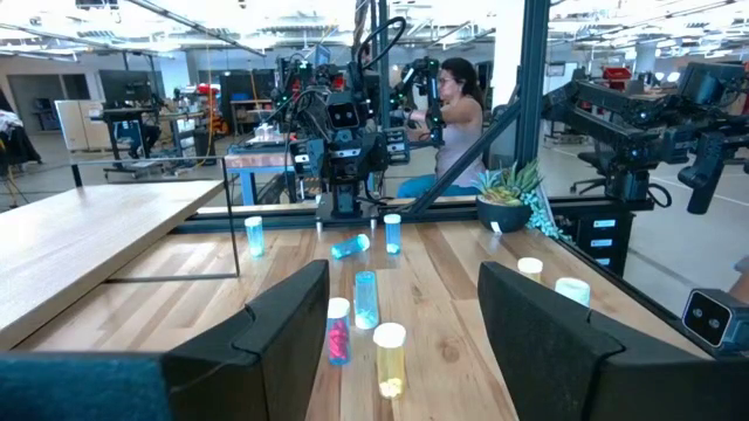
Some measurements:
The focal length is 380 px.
Under 300 millimeters from my fingertips to the cap seen at (389,337)?
Answer:
Yep.
